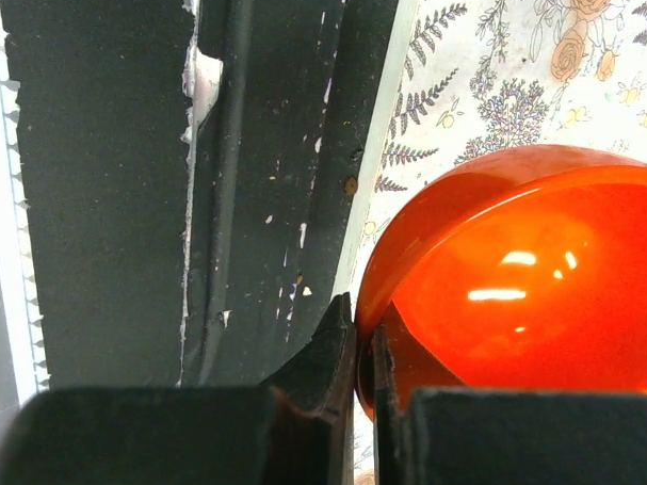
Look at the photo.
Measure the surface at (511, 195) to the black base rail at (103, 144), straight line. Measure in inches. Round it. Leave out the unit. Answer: 6
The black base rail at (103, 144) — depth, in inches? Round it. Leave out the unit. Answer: 7
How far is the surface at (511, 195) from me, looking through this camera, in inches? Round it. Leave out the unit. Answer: 4
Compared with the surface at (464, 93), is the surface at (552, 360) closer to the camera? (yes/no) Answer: yes
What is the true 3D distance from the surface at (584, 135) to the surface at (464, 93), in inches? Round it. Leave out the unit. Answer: 5
